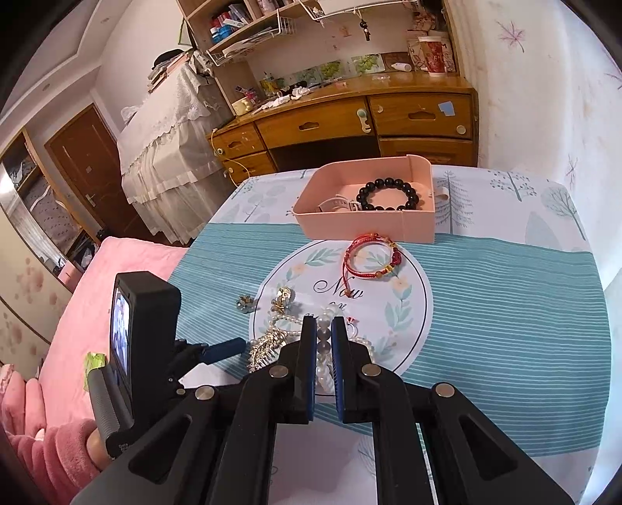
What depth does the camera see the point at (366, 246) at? Roughly 13.1 inches.
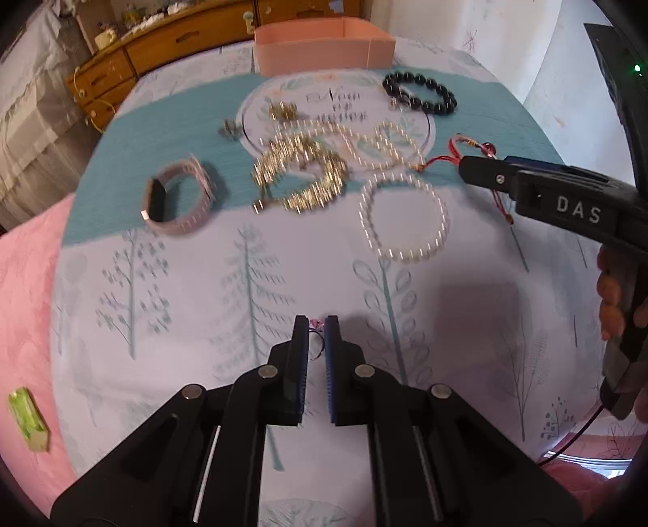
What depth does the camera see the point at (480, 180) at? Roughly 5.0 inches.
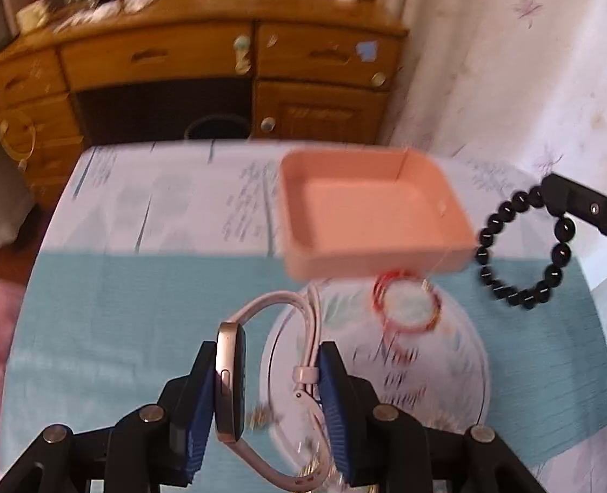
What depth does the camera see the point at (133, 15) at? Roughly 22.6 inches.
